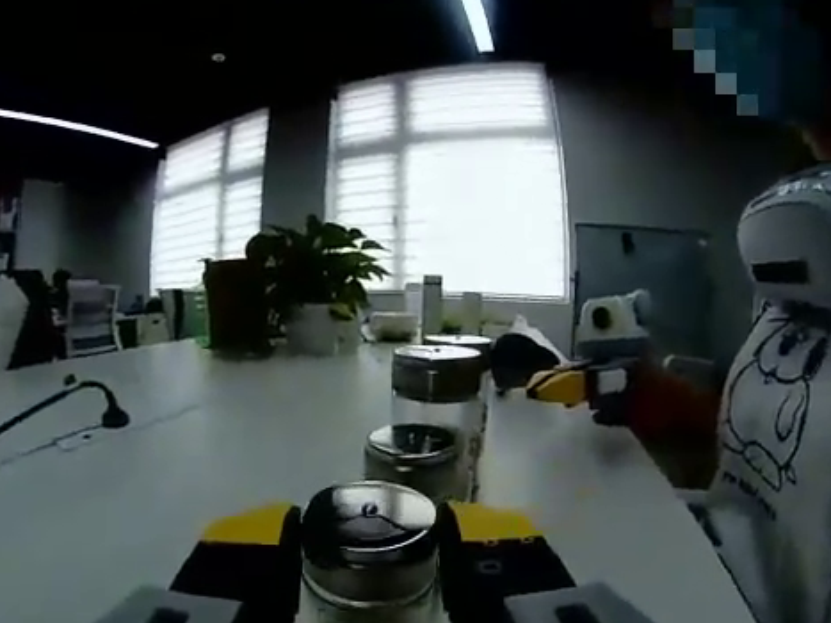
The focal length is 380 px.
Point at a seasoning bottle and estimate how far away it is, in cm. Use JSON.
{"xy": [367, 531], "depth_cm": 10.3}
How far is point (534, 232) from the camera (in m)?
2.21
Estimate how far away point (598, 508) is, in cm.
23.7
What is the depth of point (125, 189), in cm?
373.3
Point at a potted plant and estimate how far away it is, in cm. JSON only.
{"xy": [319, 266], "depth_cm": 97.1}
